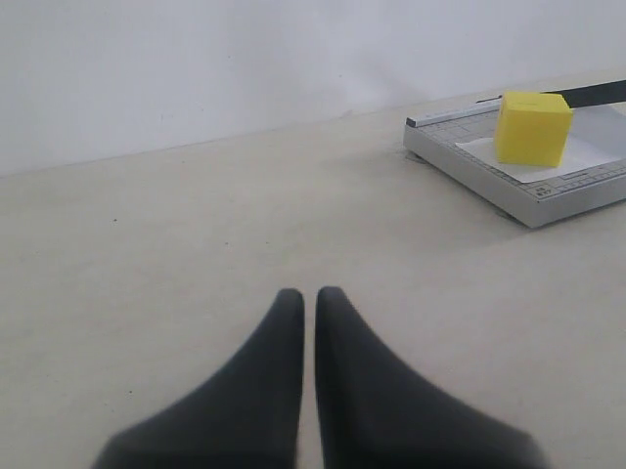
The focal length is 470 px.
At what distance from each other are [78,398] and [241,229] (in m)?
0.214

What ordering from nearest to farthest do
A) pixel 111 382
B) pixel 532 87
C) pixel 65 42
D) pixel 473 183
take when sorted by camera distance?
1. pixel 111 382
2. pixel 473 183
3. pixel 65 42
4. pixel 532 87

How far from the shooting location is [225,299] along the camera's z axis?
39.3 centimetres

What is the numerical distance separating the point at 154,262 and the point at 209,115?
0.291 meters

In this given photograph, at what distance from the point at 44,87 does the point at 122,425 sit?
0.440 metres

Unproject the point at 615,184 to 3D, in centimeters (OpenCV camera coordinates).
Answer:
(31.3, -3.0, 48.2)

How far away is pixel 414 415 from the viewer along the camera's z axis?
0.064 metres

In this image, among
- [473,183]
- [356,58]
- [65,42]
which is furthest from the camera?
[356,58]

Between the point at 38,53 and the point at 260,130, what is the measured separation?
29.2 cm

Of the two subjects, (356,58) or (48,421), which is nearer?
(48,421)

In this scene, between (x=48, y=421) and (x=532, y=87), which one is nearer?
(x=48, y=421)

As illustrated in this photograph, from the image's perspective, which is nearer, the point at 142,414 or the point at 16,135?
the point at 142,414

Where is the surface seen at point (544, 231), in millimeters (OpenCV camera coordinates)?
(235, 17, 469)

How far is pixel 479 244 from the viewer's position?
452 mm

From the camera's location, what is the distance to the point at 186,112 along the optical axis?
0.650 metres

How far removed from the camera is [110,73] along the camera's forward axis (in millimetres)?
589

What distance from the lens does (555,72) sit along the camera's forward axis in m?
0.866

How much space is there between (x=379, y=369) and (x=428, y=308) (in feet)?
1.043

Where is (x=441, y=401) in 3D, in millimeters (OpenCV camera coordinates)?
(20, 27, 69)

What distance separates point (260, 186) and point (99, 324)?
245 millimetres

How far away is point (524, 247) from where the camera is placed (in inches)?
17.62

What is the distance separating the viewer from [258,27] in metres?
0.626

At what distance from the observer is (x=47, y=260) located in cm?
44.4
